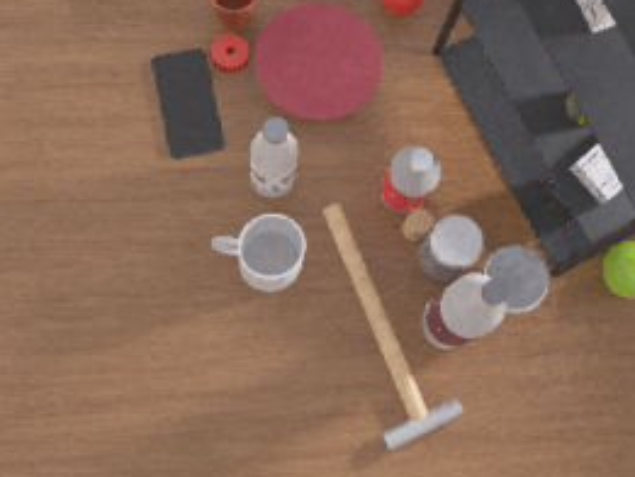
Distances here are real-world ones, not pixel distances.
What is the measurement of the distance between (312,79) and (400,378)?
1.483ft

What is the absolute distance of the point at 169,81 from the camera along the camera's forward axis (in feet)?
4.66

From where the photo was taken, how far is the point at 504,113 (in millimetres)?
1442

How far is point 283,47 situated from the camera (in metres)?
1.44

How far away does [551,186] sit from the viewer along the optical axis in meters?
1.36

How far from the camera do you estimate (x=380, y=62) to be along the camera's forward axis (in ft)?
4.70

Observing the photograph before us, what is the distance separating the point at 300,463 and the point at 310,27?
24.32 inches

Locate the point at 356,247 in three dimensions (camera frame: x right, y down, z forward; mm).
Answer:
(55, 11, 1374)

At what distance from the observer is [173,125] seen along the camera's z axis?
140.7cm

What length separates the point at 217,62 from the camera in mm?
1414

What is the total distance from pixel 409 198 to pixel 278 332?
254mm

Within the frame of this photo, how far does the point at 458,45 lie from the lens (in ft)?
4.79

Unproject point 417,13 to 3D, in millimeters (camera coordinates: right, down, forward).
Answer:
(151, -350, 1471)

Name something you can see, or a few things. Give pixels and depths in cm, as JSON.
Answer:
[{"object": "bottle", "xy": [465, 310], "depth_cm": 116.2}, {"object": "hammer", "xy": [388, 344], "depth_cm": 134.5}, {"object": "can", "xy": [451, 247], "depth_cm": 128.9}]

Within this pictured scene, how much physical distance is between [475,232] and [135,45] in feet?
1.85
